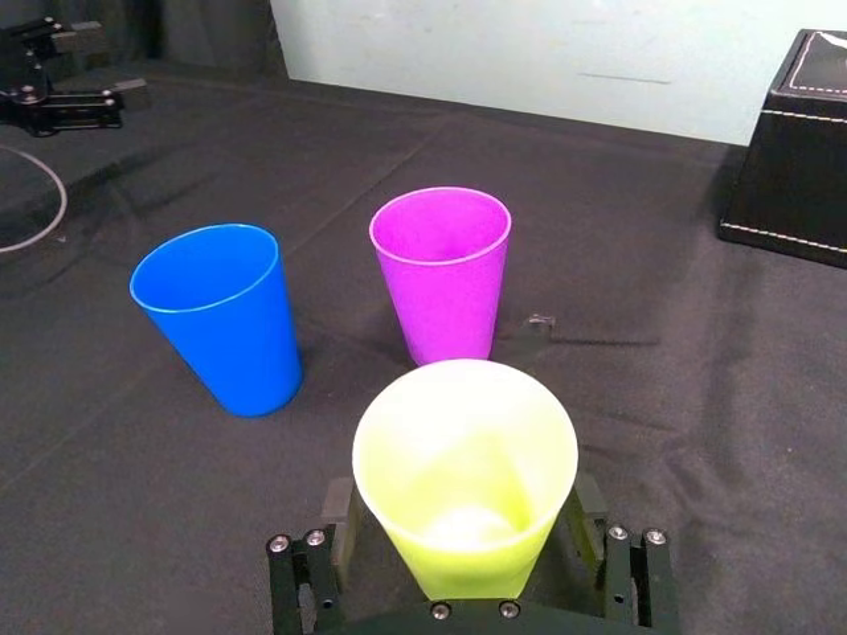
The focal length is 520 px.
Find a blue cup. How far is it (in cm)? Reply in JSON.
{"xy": [209, 285], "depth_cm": 26.0}
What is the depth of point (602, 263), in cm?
33.6
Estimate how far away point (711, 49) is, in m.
0.62
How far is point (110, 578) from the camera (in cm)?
21.2
